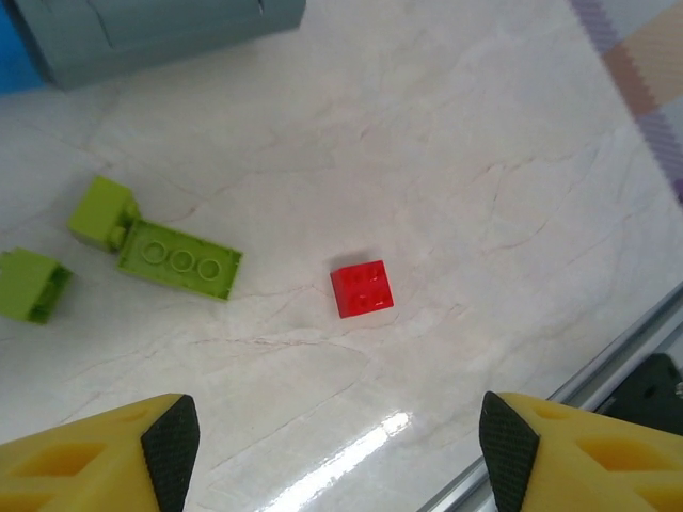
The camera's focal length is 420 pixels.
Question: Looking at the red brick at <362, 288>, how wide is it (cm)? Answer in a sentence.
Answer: A gripper closing on the red brick at <362, 288> needs an opening of about 3.6 cm.

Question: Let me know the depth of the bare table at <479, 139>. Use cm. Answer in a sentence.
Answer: The depth of the bare table at <479, 139> is 35.3 cm.

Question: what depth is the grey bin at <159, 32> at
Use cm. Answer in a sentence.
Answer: From the lens, the grey bin at <159, 32> is about 22.5 cm away.

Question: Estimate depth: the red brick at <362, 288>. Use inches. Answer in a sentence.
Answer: The red brick at <362, 288> has a depth from the camera of 10.5 in.

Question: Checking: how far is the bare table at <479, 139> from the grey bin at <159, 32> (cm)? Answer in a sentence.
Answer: The vector from the bare table at <479, 139> to the grey bin at <159, 32> has a length of 25.3 cm.

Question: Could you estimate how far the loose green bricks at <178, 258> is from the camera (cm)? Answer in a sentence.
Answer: Measured from the camera, the loose green bricks at <178, 258> is 24.1 cm away.

